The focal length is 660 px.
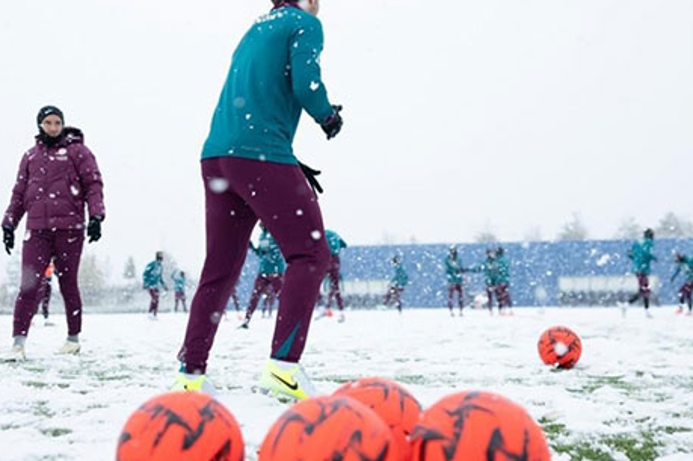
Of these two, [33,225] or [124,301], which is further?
[124,301]

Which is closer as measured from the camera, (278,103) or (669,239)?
(278,103)

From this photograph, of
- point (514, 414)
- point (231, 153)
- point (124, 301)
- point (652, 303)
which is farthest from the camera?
point (124, 301)

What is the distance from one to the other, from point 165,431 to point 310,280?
1667mm

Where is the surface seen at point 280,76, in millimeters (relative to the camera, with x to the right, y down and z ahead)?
(-353, -815, 3449)

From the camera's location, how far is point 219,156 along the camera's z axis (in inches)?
134

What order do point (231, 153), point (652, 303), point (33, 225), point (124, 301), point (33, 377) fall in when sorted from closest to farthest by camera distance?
1. point (231, 153)
2. point (33, 377)
3. point (33, 225)
4. point (652, 303)
5. point (124, 301)

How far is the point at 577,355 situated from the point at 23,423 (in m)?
4.28

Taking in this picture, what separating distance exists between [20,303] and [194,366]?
10.8 ft

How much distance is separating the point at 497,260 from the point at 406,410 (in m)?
17.7

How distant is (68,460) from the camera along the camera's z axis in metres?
2.42

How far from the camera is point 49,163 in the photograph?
6.16 m

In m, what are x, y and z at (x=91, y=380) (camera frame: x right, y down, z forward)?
(-1.77, 1.03, 4.53)

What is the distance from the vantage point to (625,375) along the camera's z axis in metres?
5.13

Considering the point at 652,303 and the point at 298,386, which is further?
the point at 652,303

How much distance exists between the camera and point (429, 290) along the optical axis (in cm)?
3166

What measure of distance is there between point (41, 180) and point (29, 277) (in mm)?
912

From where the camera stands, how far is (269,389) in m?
3.91

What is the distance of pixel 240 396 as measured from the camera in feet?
12.3

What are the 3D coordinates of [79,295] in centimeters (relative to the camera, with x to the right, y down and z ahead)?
(-271, 65, 659)

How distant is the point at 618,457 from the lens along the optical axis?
102 inches

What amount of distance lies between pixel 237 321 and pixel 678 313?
11955 millimetres

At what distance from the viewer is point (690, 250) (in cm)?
3048
